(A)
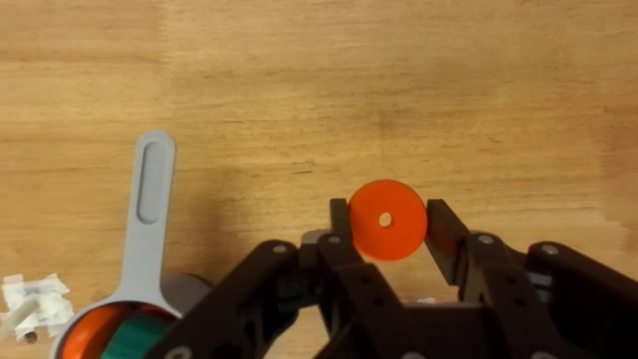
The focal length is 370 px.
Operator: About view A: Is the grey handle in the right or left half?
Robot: Left
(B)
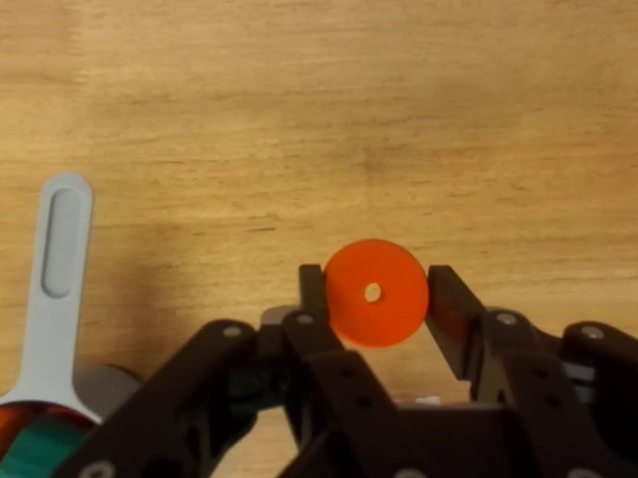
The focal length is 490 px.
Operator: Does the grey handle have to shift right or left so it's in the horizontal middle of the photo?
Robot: Right
